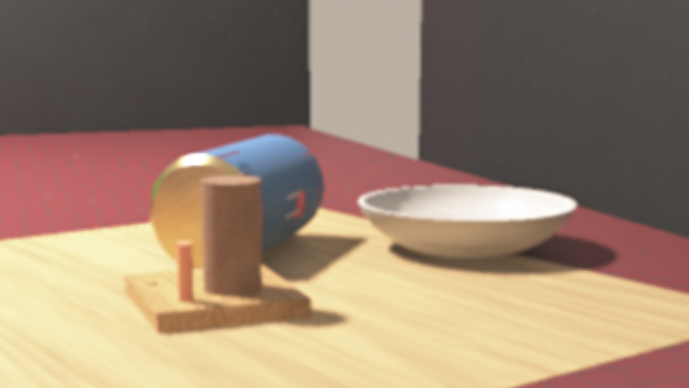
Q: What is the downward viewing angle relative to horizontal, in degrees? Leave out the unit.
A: 9
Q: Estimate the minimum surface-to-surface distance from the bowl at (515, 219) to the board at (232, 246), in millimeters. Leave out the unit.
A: 83
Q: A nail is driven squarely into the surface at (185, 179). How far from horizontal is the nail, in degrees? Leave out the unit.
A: 1
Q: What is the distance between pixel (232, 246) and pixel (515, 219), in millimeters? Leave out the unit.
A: 174
